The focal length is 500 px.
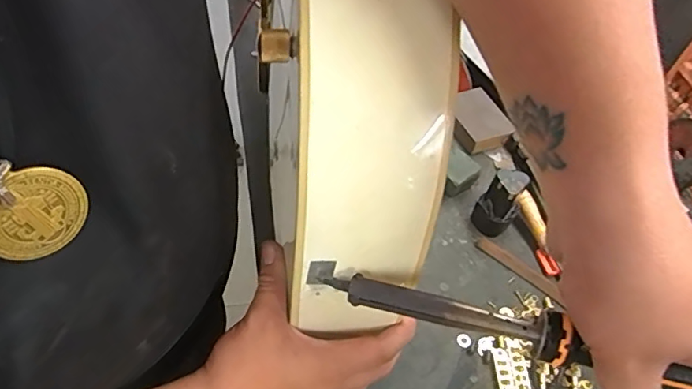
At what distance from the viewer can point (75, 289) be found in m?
0.229

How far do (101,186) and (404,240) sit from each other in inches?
6.95

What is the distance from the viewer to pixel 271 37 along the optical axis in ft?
0.913

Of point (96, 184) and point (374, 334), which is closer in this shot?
point (96, 184)

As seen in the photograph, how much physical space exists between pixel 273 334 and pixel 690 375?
244 mm

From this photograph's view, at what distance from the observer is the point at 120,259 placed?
9.49 inches

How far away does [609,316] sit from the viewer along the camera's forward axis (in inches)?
9.34

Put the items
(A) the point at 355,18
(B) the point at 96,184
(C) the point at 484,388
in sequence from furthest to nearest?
(C) the point at 484,388
(A) the point at 355,18
(B) the point at 96,184

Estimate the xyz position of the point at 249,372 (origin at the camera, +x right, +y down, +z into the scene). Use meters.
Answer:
(-0.067, 0.123, 0.332)

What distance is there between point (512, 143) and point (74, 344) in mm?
643

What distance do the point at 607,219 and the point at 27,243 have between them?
0.825ft

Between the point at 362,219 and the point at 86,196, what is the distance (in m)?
0.151

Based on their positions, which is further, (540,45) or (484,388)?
(484,388)

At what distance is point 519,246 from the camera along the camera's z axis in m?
0.654

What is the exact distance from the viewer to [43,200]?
20.1 centimetres

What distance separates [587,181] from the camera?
23.2 centimetres

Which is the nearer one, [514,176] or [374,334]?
[374,334]

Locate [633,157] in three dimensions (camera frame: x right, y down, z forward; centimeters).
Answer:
(11.9, -1.5, 22.3)

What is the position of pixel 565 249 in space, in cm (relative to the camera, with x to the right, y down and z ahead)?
(10.6, 2.8, 25.3)

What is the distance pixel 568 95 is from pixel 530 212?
45.2 centimetres

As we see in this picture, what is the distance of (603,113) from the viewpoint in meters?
0.222

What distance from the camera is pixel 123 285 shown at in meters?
0.248

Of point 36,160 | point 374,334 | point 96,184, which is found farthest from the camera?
point 374,334
